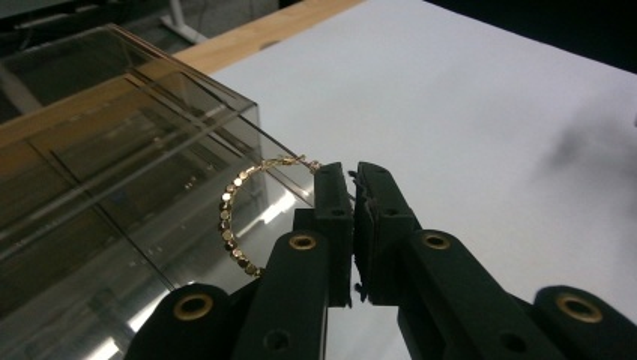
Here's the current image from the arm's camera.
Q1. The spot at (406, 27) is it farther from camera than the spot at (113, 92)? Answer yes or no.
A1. yes

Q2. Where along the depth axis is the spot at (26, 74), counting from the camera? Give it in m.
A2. I'd estimate 0.186 meters.

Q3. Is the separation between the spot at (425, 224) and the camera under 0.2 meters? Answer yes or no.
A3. no

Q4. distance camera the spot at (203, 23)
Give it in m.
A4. Approximately 1.654 meters.

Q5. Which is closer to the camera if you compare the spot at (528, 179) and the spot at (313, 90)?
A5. the spot at (528, 179)

